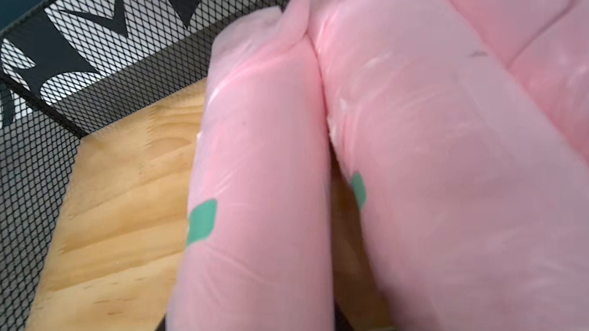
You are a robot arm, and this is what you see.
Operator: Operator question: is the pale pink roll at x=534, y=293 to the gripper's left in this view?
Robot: no
